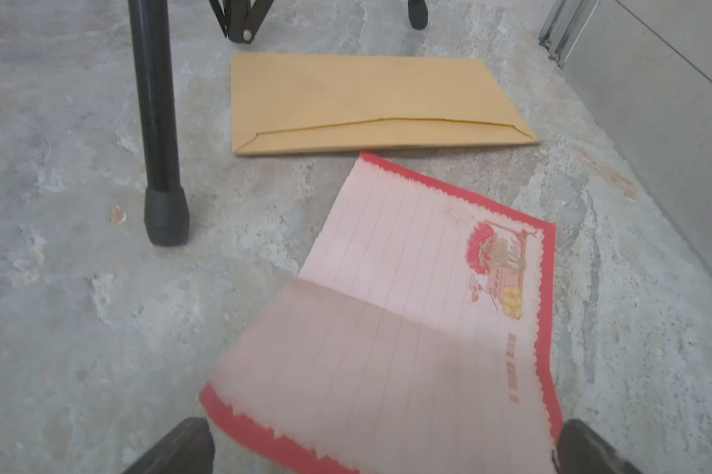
(1) Moving forward 0.03 m along where it's aimed, does the hand stay short of the pink sheet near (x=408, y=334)?
Solution: yes
(2) How far is the kraft envelope in front of your fingers, counting only the gripper's forward direction? Round it.
Solution: 0.22 m
(3) In the robot's wrist image, does the tool tip move up or down to aim at the kraft envelope?
Solution: up
